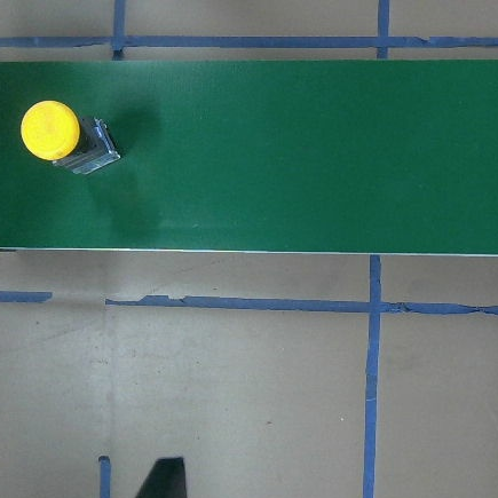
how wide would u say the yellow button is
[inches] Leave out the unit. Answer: 1.5
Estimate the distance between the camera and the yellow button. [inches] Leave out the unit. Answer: 14.0
